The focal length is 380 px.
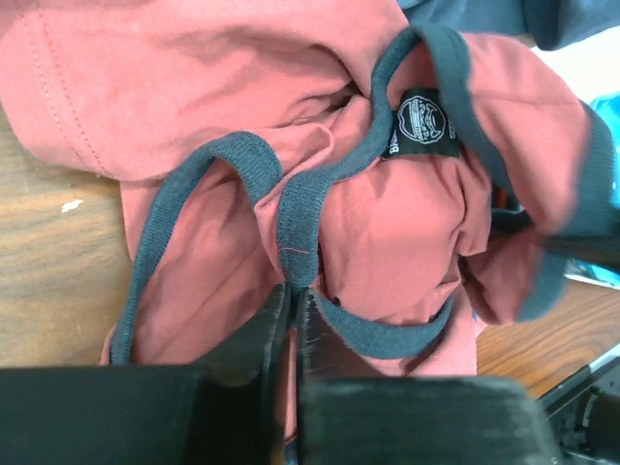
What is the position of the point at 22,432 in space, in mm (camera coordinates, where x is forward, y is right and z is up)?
(30, -24, -16)

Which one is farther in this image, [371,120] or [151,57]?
[371,120]

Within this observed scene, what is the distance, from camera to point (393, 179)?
0.580 ft

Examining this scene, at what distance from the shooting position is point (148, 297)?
0.166 metres

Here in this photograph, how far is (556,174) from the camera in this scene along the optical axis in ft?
0.496

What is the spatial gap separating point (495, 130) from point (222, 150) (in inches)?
4.50

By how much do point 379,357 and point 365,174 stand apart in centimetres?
8.7

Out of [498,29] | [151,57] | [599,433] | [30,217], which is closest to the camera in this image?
[151,57]

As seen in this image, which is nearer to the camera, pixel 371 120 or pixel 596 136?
pixel 596 136

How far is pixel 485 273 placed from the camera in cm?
21.4

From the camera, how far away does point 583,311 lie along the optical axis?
0.402 metres

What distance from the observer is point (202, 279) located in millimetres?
165

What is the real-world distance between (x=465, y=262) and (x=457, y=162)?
0.069m

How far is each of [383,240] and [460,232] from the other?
0.049 meters

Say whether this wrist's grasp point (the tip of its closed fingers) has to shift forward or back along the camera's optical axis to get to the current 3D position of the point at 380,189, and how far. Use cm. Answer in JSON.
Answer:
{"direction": "forward", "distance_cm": 2.6}

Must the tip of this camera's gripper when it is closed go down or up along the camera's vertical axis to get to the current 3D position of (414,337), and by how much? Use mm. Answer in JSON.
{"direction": "down", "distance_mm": 27}

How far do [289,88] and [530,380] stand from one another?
13.51 inches

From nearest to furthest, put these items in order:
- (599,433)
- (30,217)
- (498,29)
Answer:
(30,217), (498,29), (599,433)

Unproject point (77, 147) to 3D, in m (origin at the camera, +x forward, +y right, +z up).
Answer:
(0.138, -0.088, 0.033)

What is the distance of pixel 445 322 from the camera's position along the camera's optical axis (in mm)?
213

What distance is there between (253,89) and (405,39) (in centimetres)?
7.9

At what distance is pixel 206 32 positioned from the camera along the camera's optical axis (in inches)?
5.60

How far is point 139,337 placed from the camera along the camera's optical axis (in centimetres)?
16.4

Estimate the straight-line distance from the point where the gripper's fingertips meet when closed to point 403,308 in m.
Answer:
0.059

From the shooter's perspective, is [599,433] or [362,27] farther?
[599,433]

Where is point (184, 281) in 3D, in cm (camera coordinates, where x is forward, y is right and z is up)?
(16.5, -5.8, -2.0)

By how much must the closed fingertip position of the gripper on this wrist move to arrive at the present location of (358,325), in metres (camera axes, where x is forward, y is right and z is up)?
(0.021, 0.027, -0.016)
